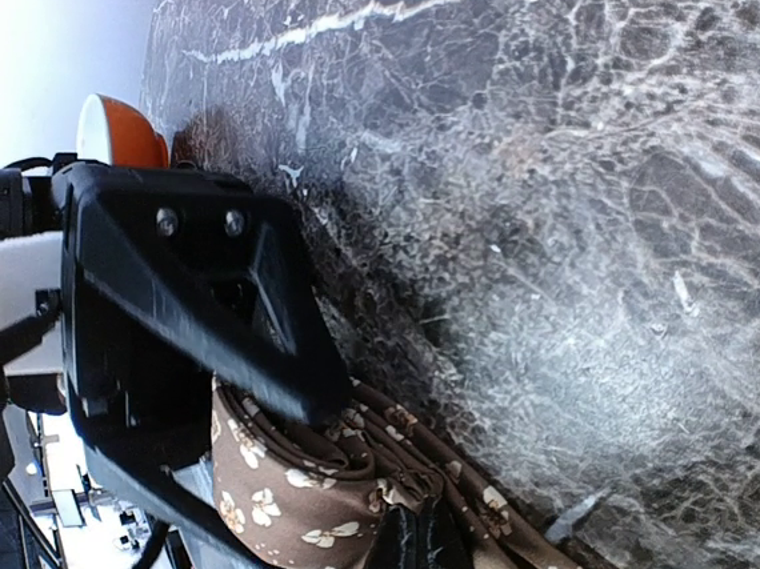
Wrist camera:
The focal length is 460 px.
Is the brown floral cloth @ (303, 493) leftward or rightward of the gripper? left
